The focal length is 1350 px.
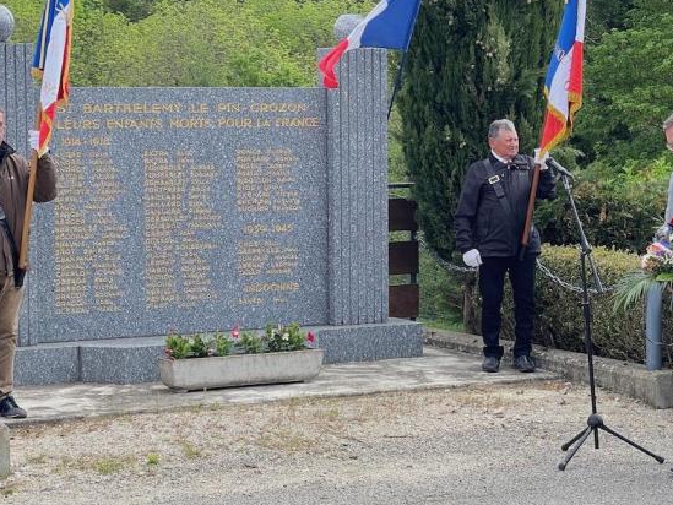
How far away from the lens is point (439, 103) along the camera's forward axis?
1197cm

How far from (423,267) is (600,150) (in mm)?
20766

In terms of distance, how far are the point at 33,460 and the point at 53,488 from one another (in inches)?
22.0

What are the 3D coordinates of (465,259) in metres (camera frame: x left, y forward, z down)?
(-0.97, 10.13, 0.05)

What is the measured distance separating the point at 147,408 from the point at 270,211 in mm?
2584

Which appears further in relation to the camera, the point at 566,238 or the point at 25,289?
the point at 566,238

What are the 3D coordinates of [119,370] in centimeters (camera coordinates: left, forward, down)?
(160, 1006, 87)

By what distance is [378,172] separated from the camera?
1126cm

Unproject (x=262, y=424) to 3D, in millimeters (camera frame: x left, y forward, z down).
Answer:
(464, 8595, 1089)

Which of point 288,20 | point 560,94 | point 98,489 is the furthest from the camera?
point 288,20

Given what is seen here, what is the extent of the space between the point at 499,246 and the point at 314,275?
1.69 metres

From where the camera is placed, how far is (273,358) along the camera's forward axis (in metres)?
9.74

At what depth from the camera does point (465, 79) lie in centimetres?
1185

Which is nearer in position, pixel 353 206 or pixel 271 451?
pixel 271 451

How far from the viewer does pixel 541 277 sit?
36.4ft

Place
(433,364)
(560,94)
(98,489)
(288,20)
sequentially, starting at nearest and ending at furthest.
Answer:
(98,489) → (560,94) → (433,364) → (288,20)

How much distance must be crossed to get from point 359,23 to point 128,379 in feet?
11.2

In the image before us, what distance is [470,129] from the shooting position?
11.9 metres

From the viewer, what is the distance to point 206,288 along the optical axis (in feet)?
35.4

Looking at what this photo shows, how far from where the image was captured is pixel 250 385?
9.69 meters

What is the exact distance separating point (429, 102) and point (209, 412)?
14.0 feet

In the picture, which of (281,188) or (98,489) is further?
(281,188)

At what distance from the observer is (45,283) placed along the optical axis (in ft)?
33.7
